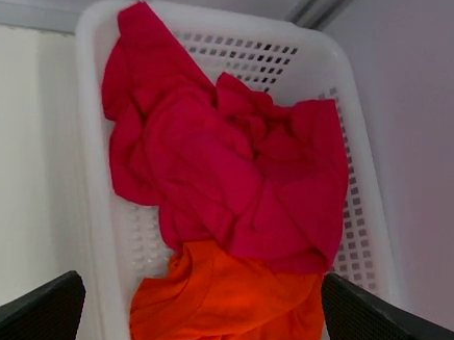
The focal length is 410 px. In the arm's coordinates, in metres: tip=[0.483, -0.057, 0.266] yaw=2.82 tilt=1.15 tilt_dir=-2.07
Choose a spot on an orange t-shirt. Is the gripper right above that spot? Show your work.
Orange t-shirt: at (227, 330)
Going straight down, the gripper lands at: (126, 300)
Error right in the image ~ 0.092 m
Error up in the image ~ -0.019 m
Image right, in the arm's axes = (cos(yaw), sin(yaw)) = (cos(2.82), sin(2.82)) = (-0.949, 0.316)
Image up, in the arm's axes = (-sin(yaw), cos(yaw)) = (-0.316, -0.949)
Move = error right * image right + error up * image up = 0.092 * (-0.949, 0.316) + (-0.019) * (-0.316, -0.949) = (-0.081, 0.047) m
New position = tip + move = (0.483, -0.057) + (-0.081, 0.047) = (0.402, -0.010) m
Distance to move = sqrt((-0.081)**2 + 0.047**2) = 0.094 m
Lined up (within 0.02 m)? 0.094 >= 0.02, so no
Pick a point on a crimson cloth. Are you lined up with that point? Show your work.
Crimson cloth: at (243, 172)
Going straight down, the gripper lands at: (126, 300)
Error right in the image ~ 0.106 m
Error up in the image ~ 0.120 m
Image right, in the arm's axes = (cos(yaw), sin(yaw)) = (cos(2.82), sin(2.82)) = (-0.949, 0.316)
Image up, in the arm's axes = (-sin(yaw), cos(yaw)) = (-0.316, -0.949)
Move = error right * image right + error up * image up = 0.106 * (-0.949, 0.316) + 0.120 * (-0.316, -0.949) = (-0.139, -0.080) m
New position = tip + move = (0.483, -0.057) + (-0.139, -0.080) = (0.344, -0.137) m
Distance to move = sqrt((-0.139)**2 + (-0.080)**2) = 0.160 m
Lined up (within 0.02 m)? 0.160 >= 0.02, so no
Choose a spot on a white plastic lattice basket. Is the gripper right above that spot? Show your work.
White plastic lattice basket: at (282, 59)
Going straight down, the gripper lands at: (126, 300)
Error right in the image ~ 0.145 m
Error up in the image ~ 0.239 m
Image right, in the arm's axes = (cos(yaw), sin(yaw)) = (cos(2.82), sin(2.82)) = (-0.949, 0.316)
Image up, in the arm's axes = (-sin(yaw), cos(yaw)) = (-0.316, -0.949)
Move = error right * image right + error up * image up = 0.145 * (-0.949, 0.316) + 0.239 * (-0.316, -0.949) = (-0.213, -0.181) m
New position = tip + move = (0.483, -0.057) + (-0.213, -0.181) = (0.270, -0.238) m
Distance to move = sqrt((-0.213)**2 + (-0.181)**2) = 0.280 m
Lined up (within 0.02 m)? 0.280 >= 0.02, so no
